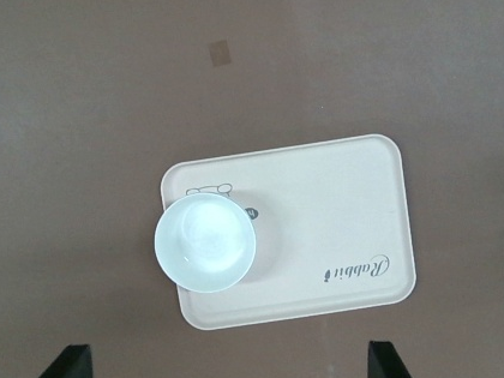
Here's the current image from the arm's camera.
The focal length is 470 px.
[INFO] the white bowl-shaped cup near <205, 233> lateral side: left
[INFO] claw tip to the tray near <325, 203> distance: 442 mm
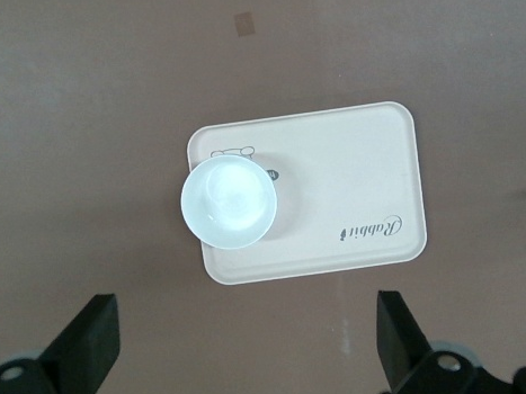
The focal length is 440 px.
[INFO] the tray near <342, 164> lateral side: right
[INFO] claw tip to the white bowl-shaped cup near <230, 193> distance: 420 mm
